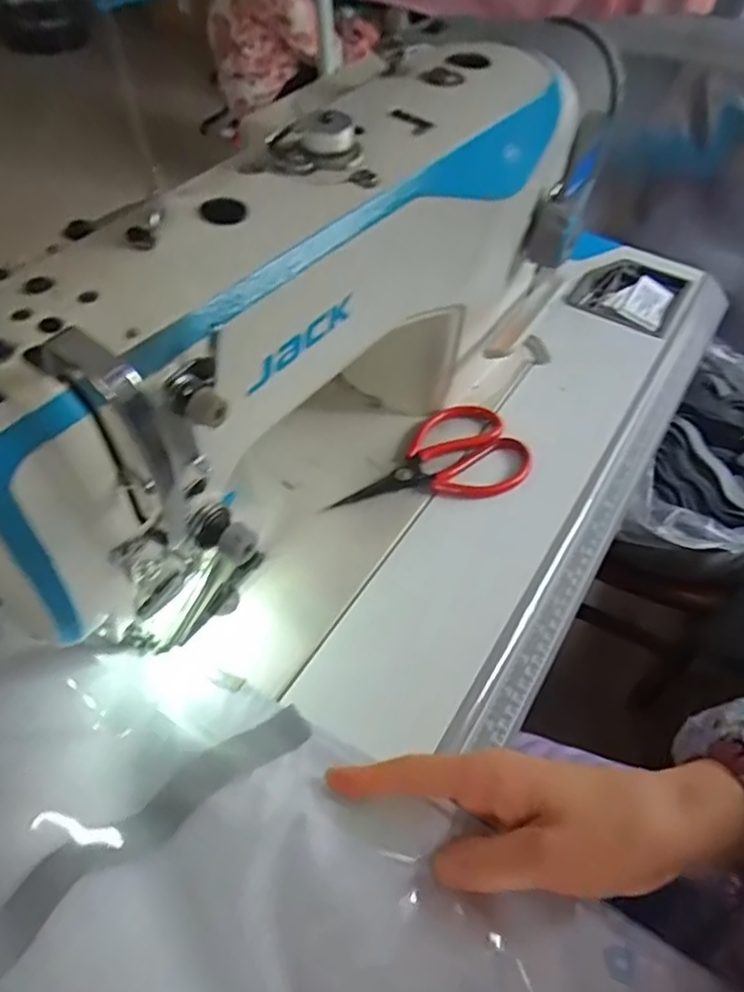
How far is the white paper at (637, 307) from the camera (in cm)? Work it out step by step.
Endpoints: (605, 296), (658, 330)
Physical size ≈ 6.3 cm
Size in pixels = sqrt((658 - 605)^2 + (330 - 296)^2) = 63 px
Focal length ≈ 630 px
Distance = focal length * physical size / size in pixels = 630 * 6.3 / 63 = 63.0 cm
